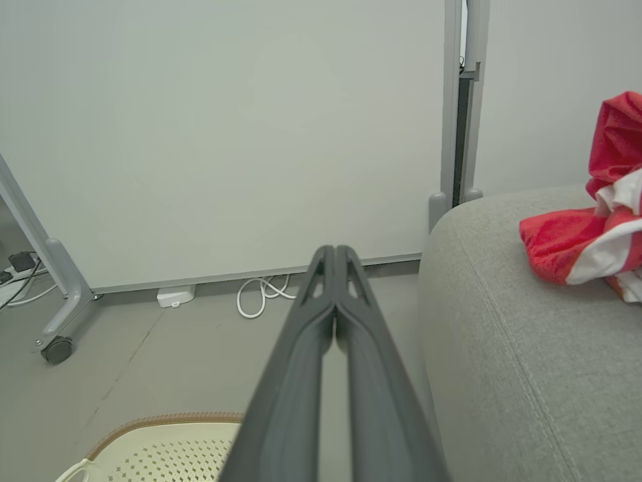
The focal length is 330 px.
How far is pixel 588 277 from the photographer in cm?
23.6

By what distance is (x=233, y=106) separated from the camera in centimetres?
65.3

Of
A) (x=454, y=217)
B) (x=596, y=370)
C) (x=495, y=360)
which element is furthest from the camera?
(x=454, y=217)

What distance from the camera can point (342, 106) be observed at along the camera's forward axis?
64.4 cm

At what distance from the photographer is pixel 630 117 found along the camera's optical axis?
24.5 centimetres

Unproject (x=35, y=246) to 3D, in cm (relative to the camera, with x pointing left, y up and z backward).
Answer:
(75.7, -1.3, -87.4)

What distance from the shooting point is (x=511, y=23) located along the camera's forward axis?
554 millimetres

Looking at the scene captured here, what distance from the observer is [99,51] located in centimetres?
61.0

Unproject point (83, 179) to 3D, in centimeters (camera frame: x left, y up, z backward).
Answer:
(53.6, 13.9, -74.7)

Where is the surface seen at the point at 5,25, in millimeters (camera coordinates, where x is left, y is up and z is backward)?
(587, 400, -589)

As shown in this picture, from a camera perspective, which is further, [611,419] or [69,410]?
[69,410]

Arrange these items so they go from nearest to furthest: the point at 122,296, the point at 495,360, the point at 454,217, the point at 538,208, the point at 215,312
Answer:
the point at 495,360
the point at 538,208
the point at 454,217
the point at 215,312
the point at 122,296

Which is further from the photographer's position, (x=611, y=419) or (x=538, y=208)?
(x=538, y=208)

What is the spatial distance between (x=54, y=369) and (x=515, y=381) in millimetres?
973

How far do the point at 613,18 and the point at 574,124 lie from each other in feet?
0.627

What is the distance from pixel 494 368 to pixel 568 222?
14.3 cm

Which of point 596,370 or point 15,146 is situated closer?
point 596,370

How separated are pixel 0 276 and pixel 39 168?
2.358 ft

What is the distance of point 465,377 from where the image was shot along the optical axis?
298 millimetres

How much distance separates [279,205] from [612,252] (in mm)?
630

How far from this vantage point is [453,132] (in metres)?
0.663

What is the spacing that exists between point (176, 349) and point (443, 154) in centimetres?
75.0

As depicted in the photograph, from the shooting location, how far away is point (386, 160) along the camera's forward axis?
0.697 meters
